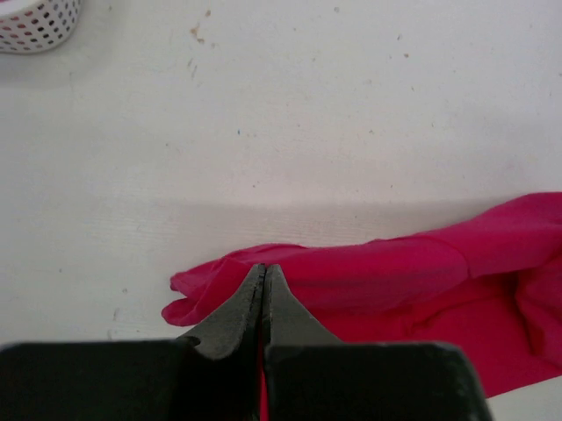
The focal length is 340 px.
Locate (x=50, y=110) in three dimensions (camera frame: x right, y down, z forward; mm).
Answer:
(-240, -104, 343)

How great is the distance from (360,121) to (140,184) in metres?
0.26

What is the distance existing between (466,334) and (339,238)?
0.583ft

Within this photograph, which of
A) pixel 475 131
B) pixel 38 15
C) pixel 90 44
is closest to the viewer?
pixel 38 15

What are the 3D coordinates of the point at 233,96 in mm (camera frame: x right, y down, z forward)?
(-61, -133, 386)

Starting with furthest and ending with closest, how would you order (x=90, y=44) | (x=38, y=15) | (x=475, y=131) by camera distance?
(x=475, y=131) > (x=90, y=44) > (x=38, y=15)

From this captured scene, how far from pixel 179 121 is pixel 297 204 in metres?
0.16

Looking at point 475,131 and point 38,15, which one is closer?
point 38,15

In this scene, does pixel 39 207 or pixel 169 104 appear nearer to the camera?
pixel 39 207

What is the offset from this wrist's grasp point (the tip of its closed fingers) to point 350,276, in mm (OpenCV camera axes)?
(65, 32, 157)

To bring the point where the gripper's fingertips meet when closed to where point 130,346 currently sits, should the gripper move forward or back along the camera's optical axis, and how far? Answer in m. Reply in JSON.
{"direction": "back", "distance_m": 0.114}

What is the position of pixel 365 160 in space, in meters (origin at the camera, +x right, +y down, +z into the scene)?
(0.093, -0.062, 0.403)

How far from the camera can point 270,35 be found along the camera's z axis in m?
0.41

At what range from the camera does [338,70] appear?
419 mm

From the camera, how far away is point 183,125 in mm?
368

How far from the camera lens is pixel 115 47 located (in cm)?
36.9

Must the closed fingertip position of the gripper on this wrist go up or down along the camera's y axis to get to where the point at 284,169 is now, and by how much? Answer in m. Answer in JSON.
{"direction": "up", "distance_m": 0.073}

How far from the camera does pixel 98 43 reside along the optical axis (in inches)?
14.41

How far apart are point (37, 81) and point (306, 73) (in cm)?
28.7

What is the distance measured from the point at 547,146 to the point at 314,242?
0.36m

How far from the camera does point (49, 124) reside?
341 millimetres

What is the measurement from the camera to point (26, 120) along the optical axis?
337mm

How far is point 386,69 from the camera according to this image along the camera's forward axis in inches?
17.07

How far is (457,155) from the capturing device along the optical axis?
1.412 ft

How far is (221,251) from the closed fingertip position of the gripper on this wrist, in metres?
0.21

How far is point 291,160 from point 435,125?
0.20 m
